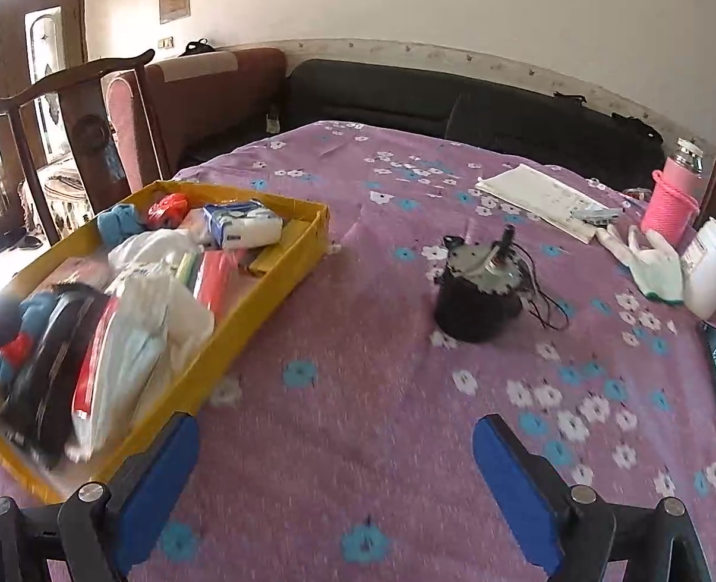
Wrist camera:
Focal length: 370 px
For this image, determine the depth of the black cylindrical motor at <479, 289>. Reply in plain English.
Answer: Around 9.3 inches.
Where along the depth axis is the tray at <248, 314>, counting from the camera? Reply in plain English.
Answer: Approximately 8.9 inches.
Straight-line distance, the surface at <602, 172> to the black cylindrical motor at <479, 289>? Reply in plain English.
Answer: My estimate is 57.3 inches.
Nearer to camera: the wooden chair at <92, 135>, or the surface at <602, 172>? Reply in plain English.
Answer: The nearer one is the wooden chair at <92, 135>.
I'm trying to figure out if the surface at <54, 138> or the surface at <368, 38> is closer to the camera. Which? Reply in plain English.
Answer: The surface at <368, 38> is nearer the lens.
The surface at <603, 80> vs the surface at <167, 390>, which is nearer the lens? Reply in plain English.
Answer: Going with the surface at <167, 390>.
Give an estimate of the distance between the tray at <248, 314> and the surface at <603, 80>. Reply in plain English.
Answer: I'd say 71.4 inches.
